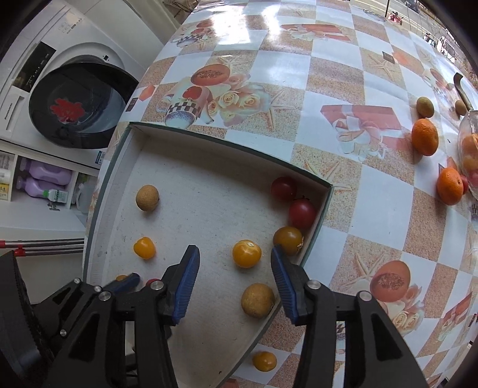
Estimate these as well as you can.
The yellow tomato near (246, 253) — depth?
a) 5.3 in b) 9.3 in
a
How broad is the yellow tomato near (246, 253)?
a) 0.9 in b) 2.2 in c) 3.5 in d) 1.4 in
a
